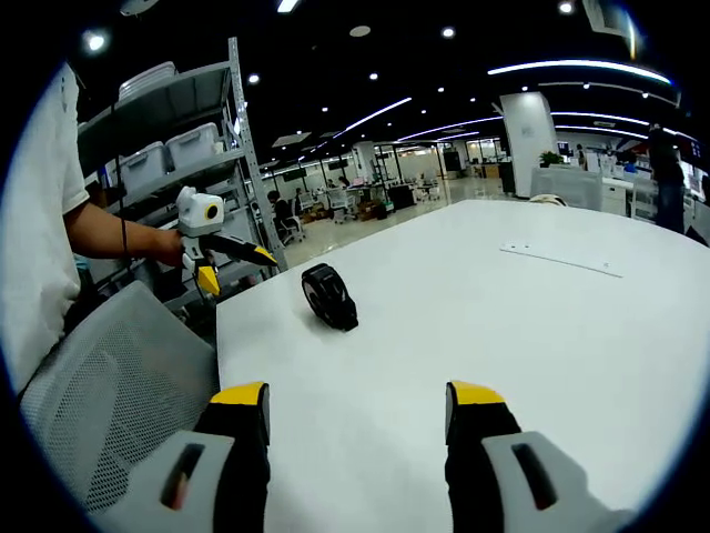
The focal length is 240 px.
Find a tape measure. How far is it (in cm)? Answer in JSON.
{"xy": [328, 299], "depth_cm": 32.2}
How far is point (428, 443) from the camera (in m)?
0.148
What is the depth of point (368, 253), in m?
0.617
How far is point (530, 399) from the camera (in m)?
0.147
